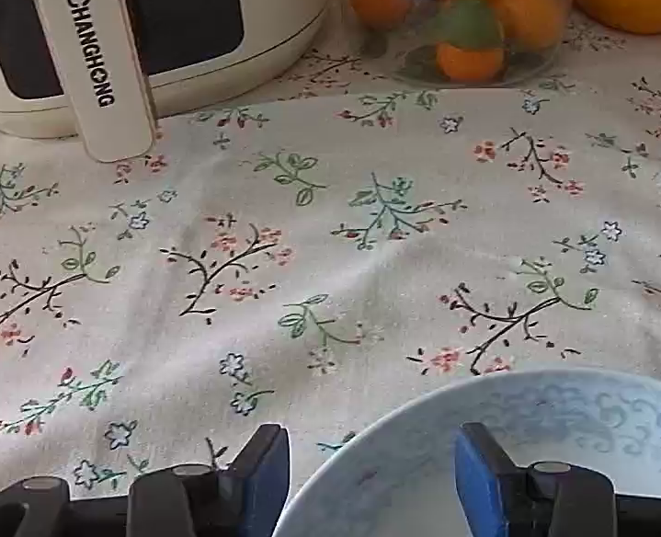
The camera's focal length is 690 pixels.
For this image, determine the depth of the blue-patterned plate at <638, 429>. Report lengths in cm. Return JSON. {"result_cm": 19.7}
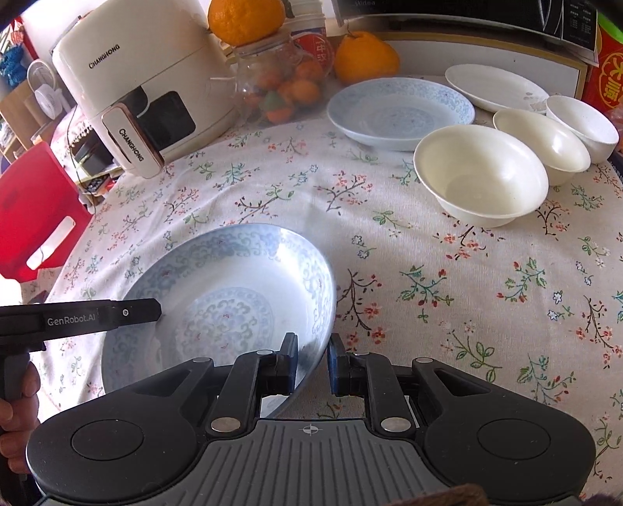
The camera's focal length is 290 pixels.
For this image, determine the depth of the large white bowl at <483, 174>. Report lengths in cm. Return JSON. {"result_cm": 23.5}
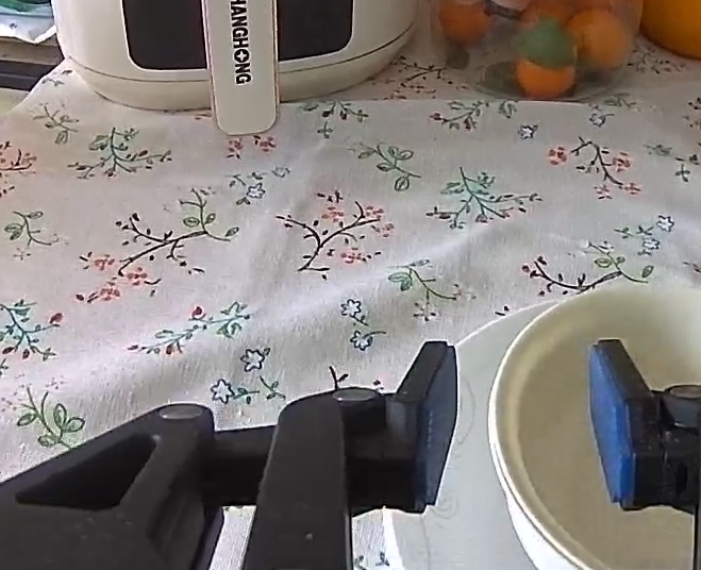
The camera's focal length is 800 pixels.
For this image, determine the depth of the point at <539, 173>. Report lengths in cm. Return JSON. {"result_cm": 42.1}
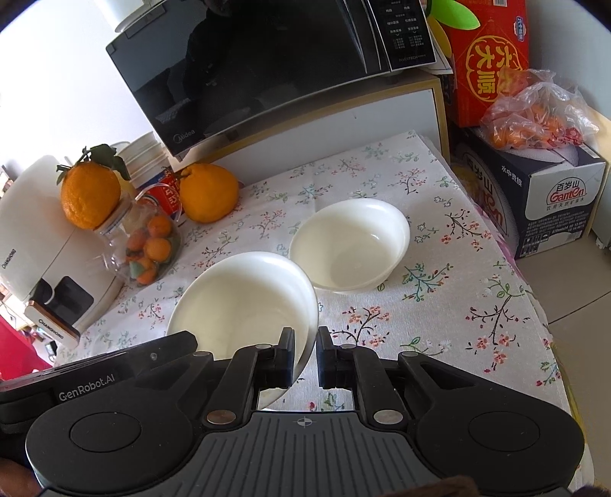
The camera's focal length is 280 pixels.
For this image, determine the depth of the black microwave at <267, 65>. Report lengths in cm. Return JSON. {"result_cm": 33.4}
